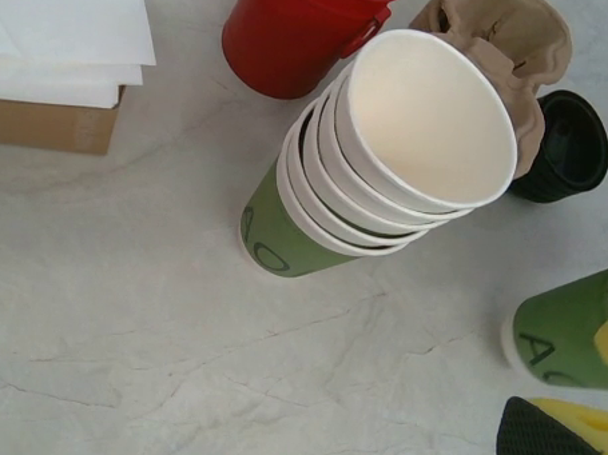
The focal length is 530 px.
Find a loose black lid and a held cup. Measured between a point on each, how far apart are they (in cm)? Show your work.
Loose black lid: pixel (565, 147), depth ≈ 46.2 cm
Held cup: pixel (565, 339), depth ≈ 33.7 cm
Offset in the image plane ≈ 16.5 cm
Depth offset = 46.2 − 33.7 = 12.5 cm
Total distance = √(offset in the image plane² + depth offset²) = √(16.5² + 12.5²) = 20.7 cm
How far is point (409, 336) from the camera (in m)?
0.390
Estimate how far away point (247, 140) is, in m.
0.399
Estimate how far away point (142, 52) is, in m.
0.319
